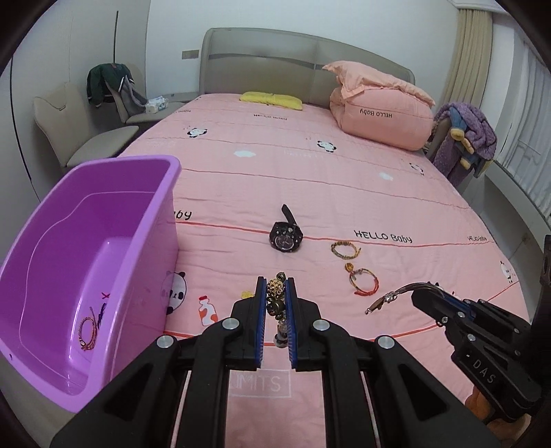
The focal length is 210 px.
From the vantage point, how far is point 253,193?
0.561 m

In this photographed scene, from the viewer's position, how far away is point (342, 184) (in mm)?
674

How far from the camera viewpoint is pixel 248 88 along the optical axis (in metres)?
1.444

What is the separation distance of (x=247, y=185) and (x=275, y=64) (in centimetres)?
139.5

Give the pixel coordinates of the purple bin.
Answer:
(61,262)

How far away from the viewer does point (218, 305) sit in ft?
1.066

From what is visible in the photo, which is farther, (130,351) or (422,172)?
(422,172)

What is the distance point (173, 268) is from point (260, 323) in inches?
12.65

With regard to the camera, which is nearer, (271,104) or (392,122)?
(392,122)

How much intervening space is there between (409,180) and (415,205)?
23.0 cm

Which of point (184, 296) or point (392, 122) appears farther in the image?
point (392, 122)

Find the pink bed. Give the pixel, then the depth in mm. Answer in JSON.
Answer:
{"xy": [309, 180], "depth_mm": 655}

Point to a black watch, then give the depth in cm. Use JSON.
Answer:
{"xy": [286, 238], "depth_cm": 42.7}

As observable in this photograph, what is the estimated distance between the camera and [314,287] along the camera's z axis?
379 mm

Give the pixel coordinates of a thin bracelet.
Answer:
[86, 328]

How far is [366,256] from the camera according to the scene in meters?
0.454

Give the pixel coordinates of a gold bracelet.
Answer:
(344, 249)

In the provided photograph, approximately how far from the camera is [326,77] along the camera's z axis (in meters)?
1.373

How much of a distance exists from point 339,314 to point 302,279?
3.79 inches

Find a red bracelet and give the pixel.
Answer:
[363,284]

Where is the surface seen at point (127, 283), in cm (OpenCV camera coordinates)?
(-12.5, 4.5, 14.1)

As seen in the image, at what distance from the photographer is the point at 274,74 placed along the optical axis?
4.460 ft

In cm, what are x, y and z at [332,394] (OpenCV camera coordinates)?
(1.6, 4.7, 4.5)
